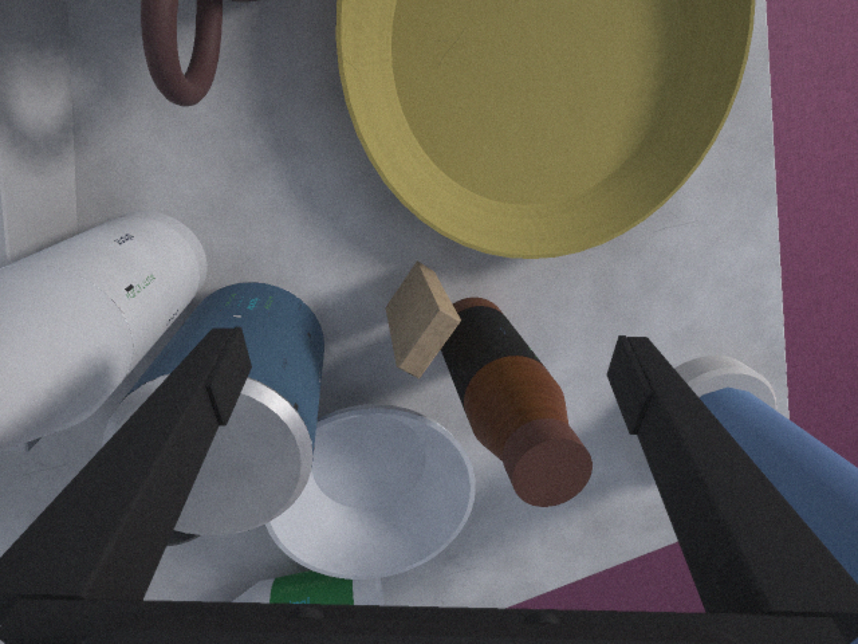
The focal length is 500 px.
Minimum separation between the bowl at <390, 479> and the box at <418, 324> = 0.039 meters
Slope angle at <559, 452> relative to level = 0°
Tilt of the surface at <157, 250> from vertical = 0°
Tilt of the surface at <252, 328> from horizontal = 90°
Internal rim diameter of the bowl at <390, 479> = 0.117 meters
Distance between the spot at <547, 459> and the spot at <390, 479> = 0.175 meters
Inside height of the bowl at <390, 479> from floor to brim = 0.034 meters
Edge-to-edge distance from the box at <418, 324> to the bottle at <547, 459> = 0.019 meters
